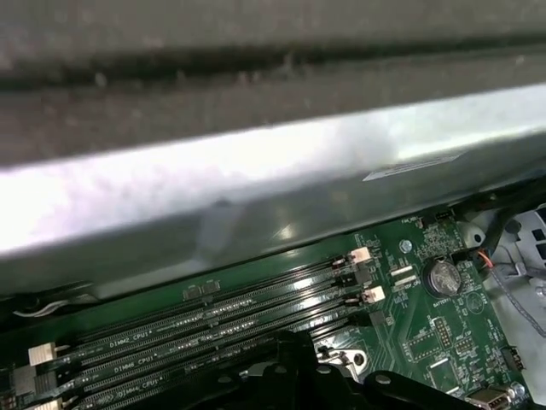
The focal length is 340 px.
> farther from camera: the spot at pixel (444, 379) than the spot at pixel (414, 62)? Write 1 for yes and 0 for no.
1
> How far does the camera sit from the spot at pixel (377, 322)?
159 millimeters
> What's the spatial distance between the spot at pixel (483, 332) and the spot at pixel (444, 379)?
39 millimeters
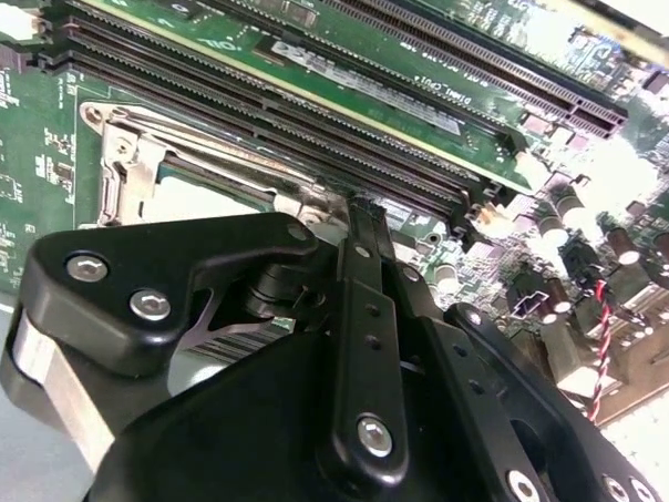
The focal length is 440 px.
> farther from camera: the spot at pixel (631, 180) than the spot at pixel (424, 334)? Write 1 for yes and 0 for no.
1
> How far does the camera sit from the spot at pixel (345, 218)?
148 millimeters
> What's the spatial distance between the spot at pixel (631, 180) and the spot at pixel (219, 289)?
132 millimeters
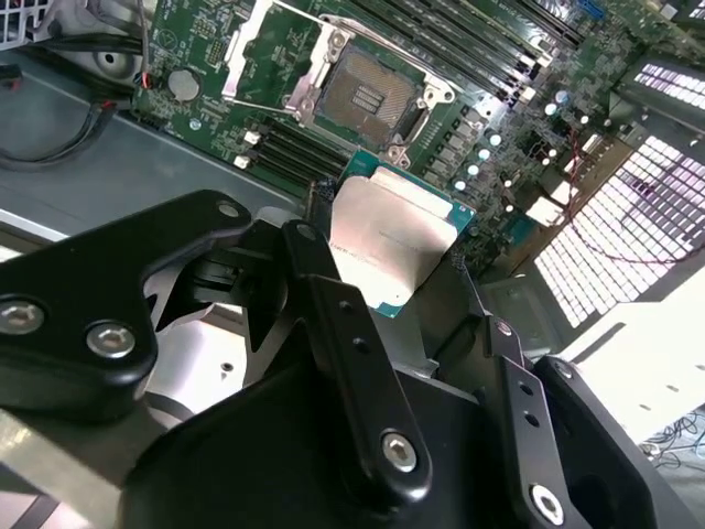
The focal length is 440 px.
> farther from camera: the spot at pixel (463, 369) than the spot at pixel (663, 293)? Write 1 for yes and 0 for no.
0
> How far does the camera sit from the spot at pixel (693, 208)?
228 millimeters
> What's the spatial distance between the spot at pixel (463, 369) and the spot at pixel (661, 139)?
243 millimeters
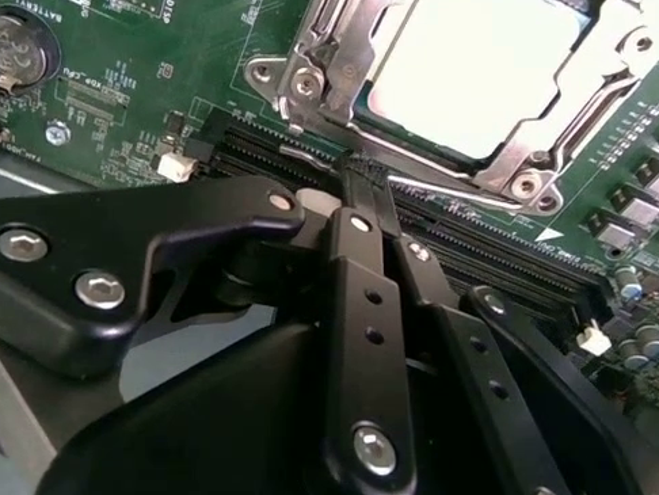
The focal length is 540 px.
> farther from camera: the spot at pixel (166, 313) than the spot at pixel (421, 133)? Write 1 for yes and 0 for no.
0
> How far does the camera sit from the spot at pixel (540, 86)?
136 millimeters
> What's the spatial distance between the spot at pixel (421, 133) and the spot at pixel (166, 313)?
83 millimeters
